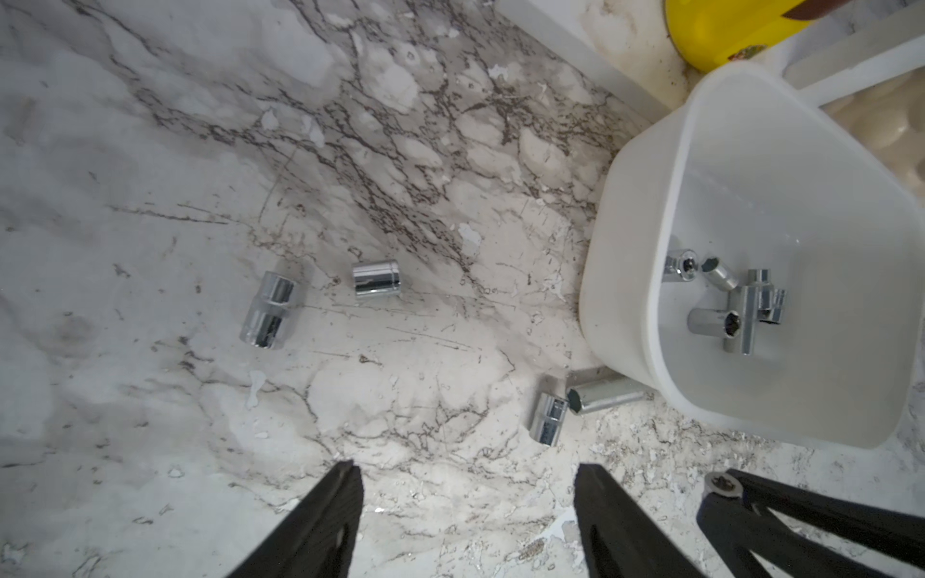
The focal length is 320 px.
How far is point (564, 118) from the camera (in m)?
0.197
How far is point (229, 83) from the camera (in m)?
0.141
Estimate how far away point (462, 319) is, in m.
0.179
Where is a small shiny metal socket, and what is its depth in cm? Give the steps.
Pixel: (377, 282)
Edge pixels: (353, 282), (399, 276)
Size in the image = sqrt((399 - 353)^2 + (282 - 276)^2) = 46 px
True size ≈ 2.0 cm
Depth = focal length * true size / size in the image = 320 * 2.0 / 46 = 13.9 cm
